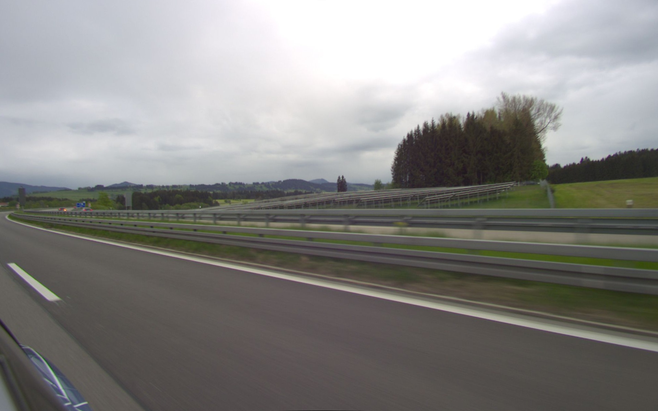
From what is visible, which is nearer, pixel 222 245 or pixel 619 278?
pixel 619 278

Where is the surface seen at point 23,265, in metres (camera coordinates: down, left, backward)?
(1.63, 8.16, -9.27)

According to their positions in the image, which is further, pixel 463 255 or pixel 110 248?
pixel 110 248

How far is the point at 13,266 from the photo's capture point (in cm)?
905

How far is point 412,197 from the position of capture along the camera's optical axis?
207 feet

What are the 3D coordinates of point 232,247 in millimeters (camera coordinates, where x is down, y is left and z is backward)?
(1311, 2838, -10641)

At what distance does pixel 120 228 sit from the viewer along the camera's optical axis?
17273 millimetres

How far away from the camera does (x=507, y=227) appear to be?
26.5ft

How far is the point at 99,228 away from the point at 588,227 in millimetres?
22256

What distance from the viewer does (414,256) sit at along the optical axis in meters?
6.43

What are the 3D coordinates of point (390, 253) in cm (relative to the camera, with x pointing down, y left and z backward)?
(96, -133, -681)

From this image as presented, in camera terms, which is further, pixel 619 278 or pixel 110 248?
pixel 110 248

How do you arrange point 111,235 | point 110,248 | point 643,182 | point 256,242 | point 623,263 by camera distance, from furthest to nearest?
1. point 643,182
2. point 111,235
3. point 110,248
4. point 256,242
5. point 623,263

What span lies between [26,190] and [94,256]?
3038 inches

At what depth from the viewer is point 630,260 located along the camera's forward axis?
459 cm

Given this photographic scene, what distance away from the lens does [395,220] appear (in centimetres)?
997

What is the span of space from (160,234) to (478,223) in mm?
11729

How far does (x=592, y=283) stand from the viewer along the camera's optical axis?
463 cm

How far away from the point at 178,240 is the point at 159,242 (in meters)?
1.32

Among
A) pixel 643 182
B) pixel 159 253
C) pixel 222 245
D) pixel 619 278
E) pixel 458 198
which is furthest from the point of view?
pixel 643 182

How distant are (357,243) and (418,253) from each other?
2.42 meters

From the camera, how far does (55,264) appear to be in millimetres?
9613

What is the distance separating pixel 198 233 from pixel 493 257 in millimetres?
9300
